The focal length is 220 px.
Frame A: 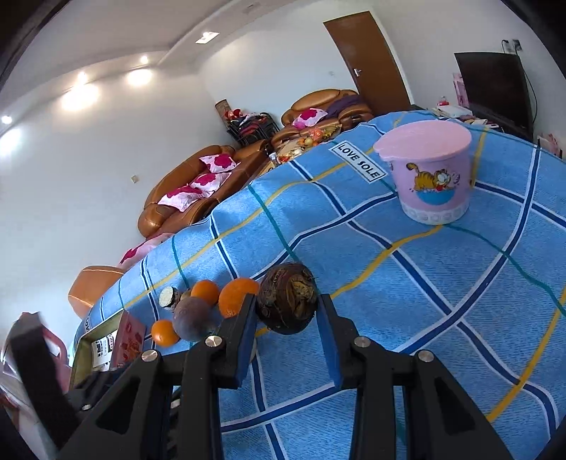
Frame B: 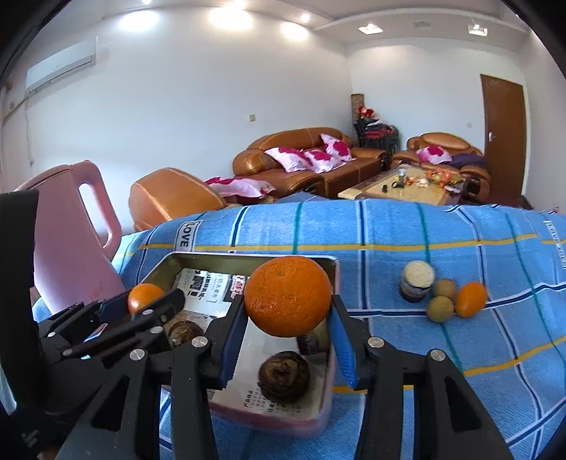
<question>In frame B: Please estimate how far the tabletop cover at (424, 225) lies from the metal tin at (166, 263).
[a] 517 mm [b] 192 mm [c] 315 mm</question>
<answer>c</answer>
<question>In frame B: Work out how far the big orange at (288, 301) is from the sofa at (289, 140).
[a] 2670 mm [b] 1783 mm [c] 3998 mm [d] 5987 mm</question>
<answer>a</answer>
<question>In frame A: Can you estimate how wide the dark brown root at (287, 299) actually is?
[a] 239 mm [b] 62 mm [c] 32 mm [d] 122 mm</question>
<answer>c</answer>
